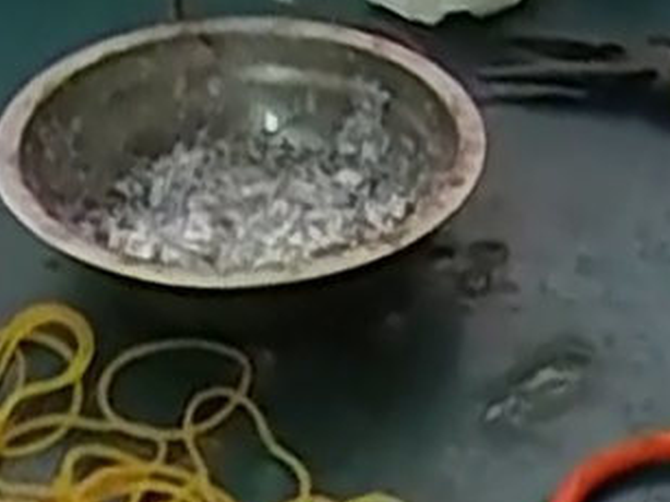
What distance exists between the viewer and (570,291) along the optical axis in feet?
1.378

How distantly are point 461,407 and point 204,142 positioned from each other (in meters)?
0.119

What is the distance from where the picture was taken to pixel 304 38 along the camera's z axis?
0.457 metres

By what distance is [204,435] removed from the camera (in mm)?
382

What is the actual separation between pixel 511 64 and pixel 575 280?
0.342ft

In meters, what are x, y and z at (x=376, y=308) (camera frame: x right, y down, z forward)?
(0.011, 0.015, 0.413)

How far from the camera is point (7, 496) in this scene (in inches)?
14.24

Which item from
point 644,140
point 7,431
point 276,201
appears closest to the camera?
point 7,431

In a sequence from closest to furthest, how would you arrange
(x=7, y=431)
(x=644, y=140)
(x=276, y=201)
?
(x=7, y=431) < (x=276, y=201) < (x=644, y=140)

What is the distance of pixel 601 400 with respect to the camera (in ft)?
1.269

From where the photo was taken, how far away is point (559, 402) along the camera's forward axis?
38.7 centimetres

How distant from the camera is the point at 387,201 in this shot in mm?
439

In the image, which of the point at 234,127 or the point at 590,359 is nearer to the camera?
the point at 590,359

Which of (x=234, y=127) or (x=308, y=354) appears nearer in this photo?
(x=308, y=354)

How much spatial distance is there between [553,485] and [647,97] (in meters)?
0.159

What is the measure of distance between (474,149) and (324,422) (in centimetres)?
8.2

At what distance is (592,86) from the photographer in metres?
0.484

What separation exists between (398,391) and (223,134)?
0.107 m

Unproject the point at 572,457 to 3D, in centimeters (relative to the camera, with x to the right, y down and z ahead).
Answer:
(5.8, 5.0, 37.3)

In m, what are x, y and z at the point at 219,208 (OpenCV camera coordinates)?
(-0.031, -0.012, 0.421)

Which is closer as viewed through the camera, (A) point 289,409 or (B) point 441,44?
(A) point 289,409

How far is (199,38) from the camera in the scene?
45.6 cm

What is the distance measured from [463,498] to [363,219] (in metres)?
0.096
